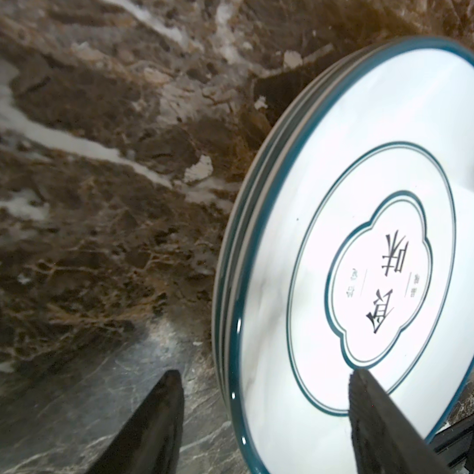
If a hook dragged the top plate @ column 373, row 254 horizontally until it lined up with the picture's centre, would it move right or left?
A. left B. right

A. left

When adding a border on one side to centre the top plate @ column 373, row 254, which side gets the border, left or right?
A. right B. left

A. right

